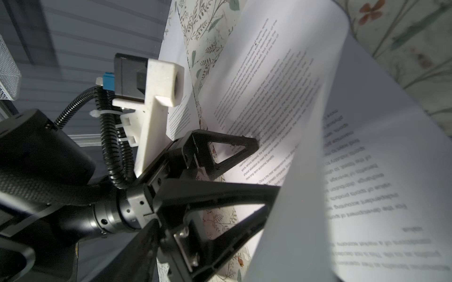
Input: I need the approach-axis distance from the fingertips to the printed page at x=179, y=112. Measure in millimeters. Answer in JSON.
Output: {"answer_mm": 327}
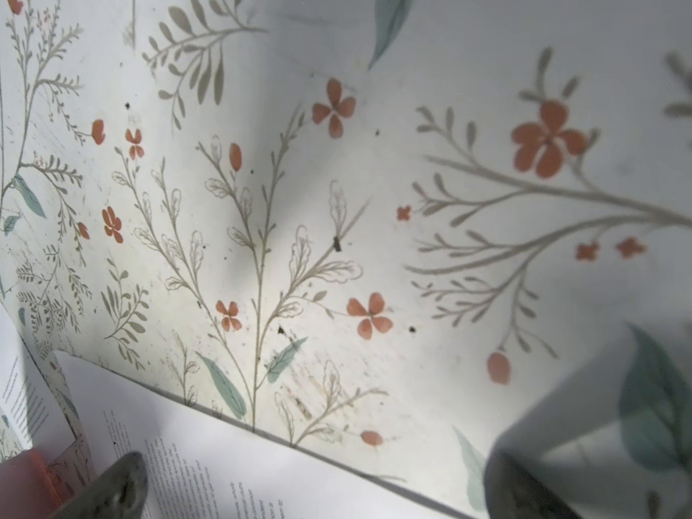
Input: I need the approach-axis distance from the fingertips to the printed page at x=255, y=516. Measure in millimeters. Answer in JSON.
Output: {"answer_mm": 41}
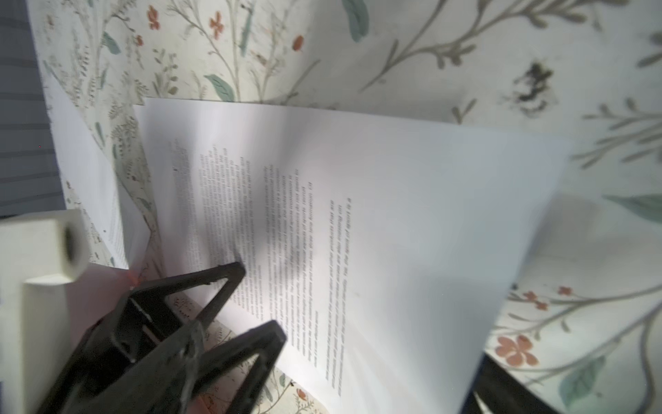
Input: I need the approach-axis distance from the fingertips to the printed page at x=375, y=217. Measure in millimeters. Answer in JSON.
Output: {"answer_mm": 50}
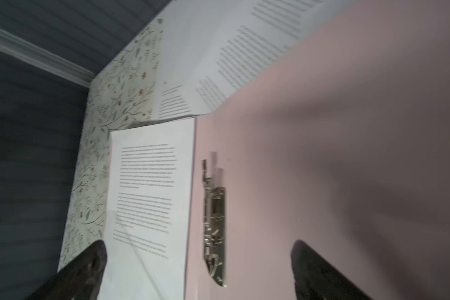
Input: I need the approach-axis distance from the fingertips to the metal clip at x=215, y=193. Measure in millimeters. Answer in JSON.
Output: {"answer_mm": 129}
